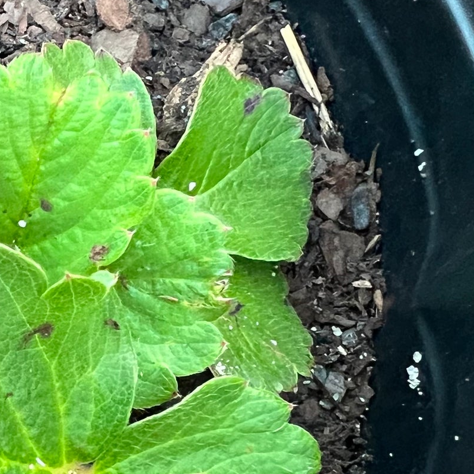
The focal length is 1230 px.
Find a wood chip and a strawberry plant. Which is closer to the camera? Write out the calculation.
Wood chip: pixel (307, 78), depth: about 24.1 cm
Strawberry plant: pixel (57, 458), depth: about 19.8 cm
Compare the depths: 19.8 < 24.1
Closer: strawberry plant
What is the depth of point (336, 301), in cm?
23.6
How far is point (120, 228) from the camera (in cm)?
20.3
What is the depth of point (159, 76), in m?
0.240
